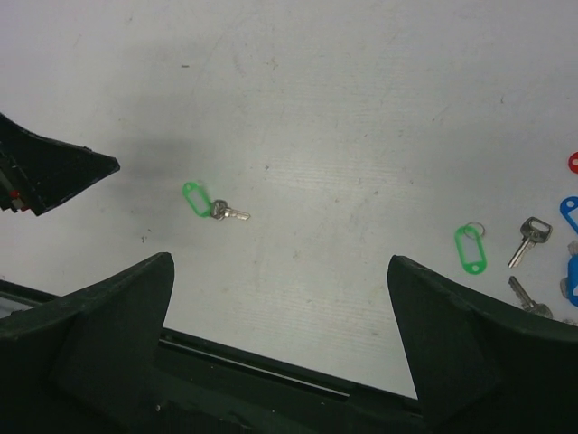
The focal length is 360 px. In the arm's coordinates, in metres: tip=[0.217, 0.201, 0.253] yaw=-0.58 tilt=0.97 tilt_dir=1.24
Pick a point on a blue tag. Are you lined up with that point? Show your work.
Blue tag: pixel (566, 213)
Going straight down, the gripper lands at: (361, 245)
Gap right in the picture ≈ 0.189 m
Gap up in the picture ≈ 0.031 m
Picture right, in the arm's axes = (cos(yaw), sin(yaw)) = (cos(-0.58), sin(-0.58)) = (0.836, -0.548)
Picture up, in the arm's axes = (-sin(yaw), cos(yaw)) = (0.548, 0.836)
Move = gap right × picture right + gap up × picture up = 0.189 × (0.836, -0.548) + 0.031 × (0.548, 0.836) = (0.175, -0.078) m
Goal = tip + move = (0.217, 0.201) + (0.175, -0.078) = (0.392, 0.123) m
Length of the move = √(0.175² + (-0.078)²) = 0.192 m
Lined up (within 0.02 m)? 0.192 ≥ 0.02, so no
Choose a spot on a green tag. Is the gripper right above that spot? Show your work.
Green tag: pixel (470, 249)
Going straight down, the gripper lands at: (361, 245)
Gap right in the picture ≈ 0.106 m
Gap up in the picture ≈ -0.002 m
Picture right, in the arm's axes = (cos(yaw), sin(yaw)) = (cos(-0.58), sin(-0.58)) = (0.836, -0.548)
Picture up, in the arm's axes = (-sin(yaw), cos(yaw)) = (0.548, 0.836)
Move = gap right × picture right + gap up × picture up = 0.106 × (0.836, -0.548) + (-0.002) × (0.548, 0.836) = (0.088, -0.060) m
Goal = tip + move = (0.217, 0.201) + (0.088, -0.060) = (0.305, 0.141) m
Length of the move = √(0.088² + (-0.060)²) = 0.107 m
Lined up (within 0.02 m)? 0.107 ≥ 0.02, so no
